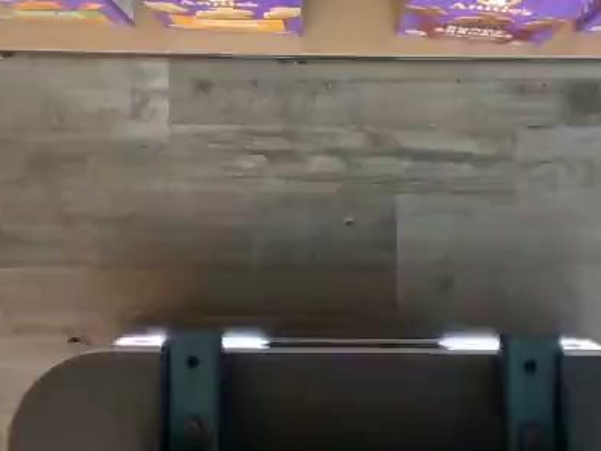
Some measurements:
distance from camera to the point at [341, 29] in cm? Around 92.0 cm.
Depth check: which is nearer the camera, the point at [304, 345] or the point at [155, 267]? The point at [304, 345].
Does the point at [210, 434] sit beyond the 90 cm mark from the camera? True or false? False.
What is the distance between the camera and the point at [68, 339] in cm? Around 100.0 cm.
